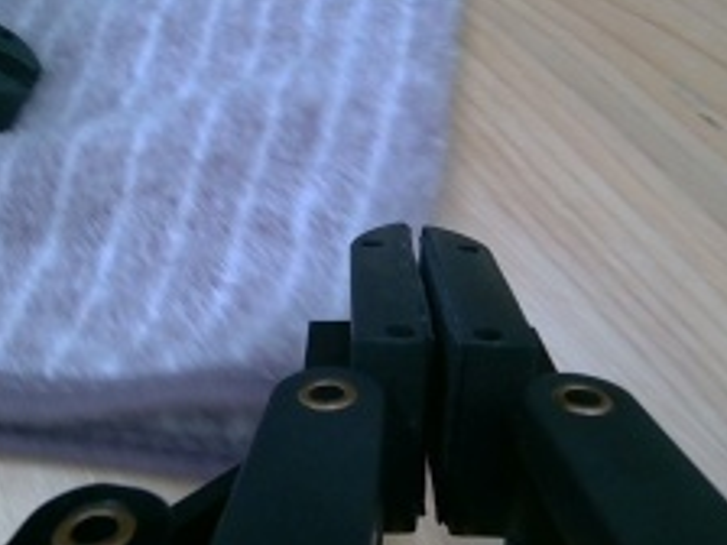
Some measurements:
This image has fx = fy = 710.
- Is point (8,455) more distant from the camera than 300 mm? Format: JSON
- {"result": false}
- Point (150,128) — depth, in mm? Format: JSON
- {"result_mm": 165}
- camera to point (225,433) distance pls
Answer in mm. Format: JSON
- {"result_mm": 116}
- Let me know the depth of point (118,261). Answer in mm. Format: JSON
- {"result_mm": 146}
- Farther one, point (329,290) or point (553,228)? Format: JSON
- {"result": "point (553,228)"}
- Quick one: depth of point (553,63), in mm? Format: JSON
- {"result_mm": 192}
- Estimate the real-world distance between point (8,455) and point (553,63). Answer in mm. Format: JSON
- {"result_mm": 162}
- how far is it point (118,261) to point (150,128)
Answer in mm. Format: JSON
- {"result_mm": 37}
